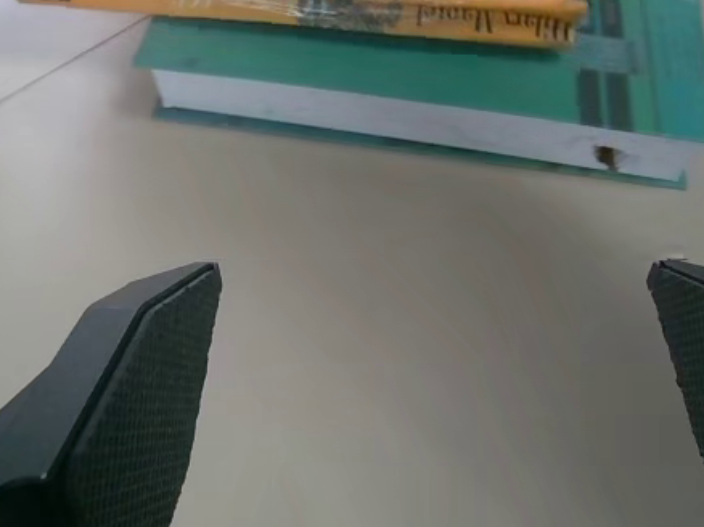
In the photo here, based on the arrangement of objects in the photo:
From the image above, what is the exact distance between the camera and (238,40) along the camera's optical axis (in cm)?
25.3

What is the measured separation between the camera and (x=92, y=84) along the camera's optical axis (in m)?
0.279

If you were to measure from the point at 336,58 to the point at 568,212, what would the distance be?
0.112 meters

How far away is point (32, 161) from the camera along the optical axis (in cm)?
26.2

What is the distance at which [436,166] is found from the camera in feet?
0.855

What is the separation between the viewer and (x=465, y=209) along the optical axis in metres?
0.251

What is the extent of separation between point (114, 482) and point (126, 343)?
0.050 feet

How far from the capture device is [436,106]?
24.3cm

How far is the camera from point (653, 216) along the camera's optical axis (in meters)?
0.252

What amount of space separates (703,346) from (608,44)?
8.31 inches

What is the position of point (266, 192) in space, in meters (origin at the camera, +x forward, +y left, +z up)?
(0.254, 0.034, 0.029)

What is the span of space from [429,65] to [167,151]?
0.371ft

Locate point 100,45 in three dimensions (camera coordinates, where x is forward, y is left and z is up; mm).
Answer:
(289, 115, 100)

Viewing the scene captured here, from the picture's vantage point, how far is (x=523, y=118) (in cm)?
24.2

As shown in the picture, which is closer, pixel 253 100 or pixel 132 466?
pixel 132 466

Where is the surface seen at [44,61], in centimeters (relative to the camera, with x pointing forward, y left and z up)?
(28.3, 13.8, 9.1)

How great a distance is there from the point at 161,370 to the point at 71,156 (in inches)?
8.45

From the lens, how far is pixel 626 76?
0.830ft

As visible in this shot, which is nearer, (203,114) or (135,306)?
(135,306)

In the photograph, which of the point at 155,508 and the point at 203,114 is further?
the point at 203,114
